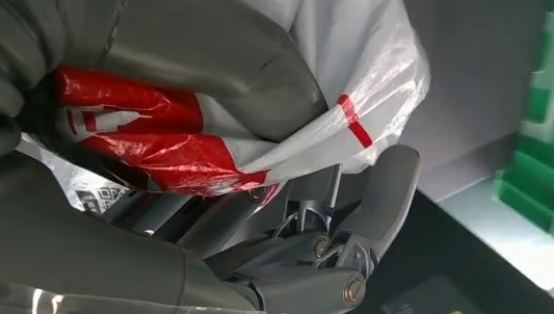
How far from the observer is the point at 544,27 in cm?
36.0

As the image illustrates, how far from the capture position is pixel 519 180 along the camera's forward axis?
446 mm

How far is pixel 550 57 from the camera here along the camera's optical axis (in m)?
0.37

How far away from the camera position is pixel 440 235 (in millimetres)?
303

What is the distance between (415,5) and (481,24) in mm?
73

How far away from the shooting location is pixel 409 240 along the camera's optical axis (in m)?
0.30

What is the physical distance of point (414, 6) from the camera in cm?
28.8

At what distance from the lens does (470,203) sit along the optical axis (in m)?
0.47

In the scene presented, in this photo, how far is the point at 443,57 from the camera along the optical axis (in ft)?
1.06

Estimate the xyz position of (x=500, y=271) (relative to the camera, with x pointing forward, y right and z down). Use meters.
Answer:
(0.271, 0.143, 0.074)

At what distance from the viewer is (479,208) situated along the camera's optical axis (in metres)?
0.49

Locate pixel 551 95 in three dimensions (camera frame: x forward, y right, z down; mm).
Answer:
(383, 251, -57)

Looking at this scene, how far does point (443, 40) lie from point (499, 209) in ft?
0.96

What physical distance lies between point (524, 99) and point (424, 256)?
0.21m

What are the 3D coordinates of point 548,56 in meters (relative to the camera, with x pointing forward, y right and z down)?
(0.371, 0.240, -0.089)
